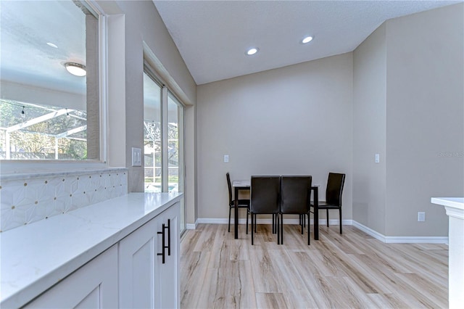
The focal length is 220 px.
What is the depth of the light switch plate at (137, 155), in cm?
148.0
